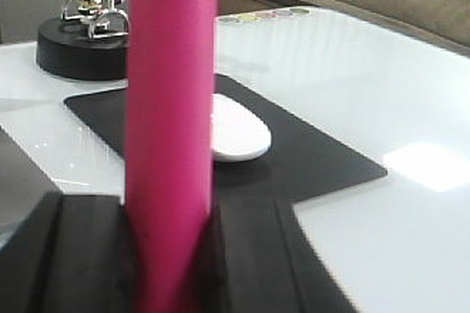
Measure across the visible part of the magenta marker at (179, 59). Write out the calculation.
Actual size ≈ 1.3 cm
Edge pixels: (129, 58), (213, 61)
Apparent size = √((213 − 129)² + (61 − 58)²) = 84 px
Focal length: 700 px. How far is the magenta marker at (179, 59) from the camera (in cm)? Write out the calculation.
Depth = focal length × actual size / apparent size = 700 × 1.3 / 84 = 10.8 cm
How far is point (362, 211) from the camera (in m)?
0.448
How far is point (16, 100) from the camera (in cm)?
56.9
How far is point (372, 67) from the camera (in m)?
0.705
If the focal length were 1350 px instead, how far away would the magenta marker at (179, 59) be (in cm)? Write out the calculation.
Depth = focal length × actual size / apparent size = 1350 × 1.3 / 84 = 20.9 cm
